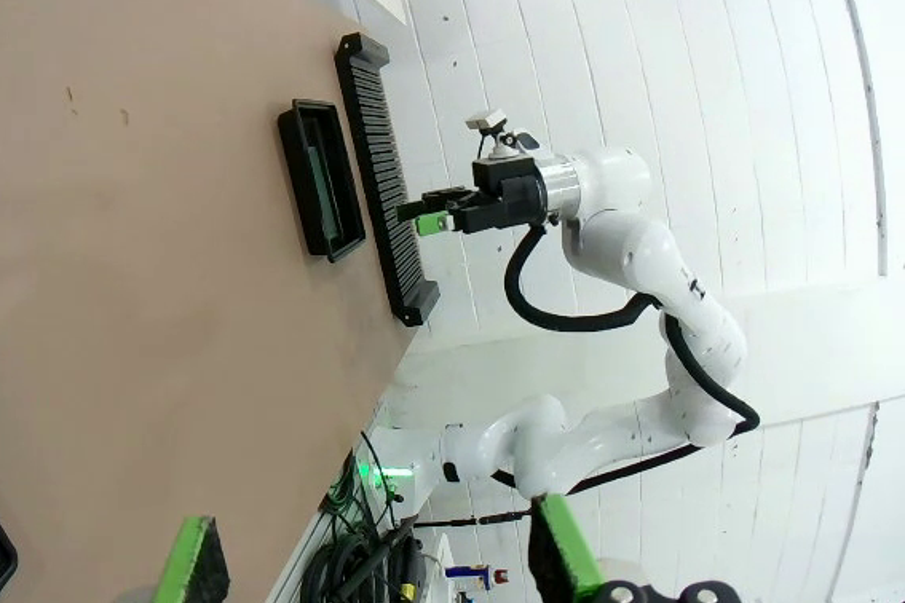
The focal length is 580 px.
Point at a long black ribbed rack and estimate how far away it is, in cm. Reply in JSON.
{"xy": [359, 56], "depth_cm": 83.2}
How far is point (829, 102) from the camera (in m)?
1.567
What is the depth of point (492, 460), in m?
1.073
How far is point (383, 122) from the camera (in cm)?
95.6
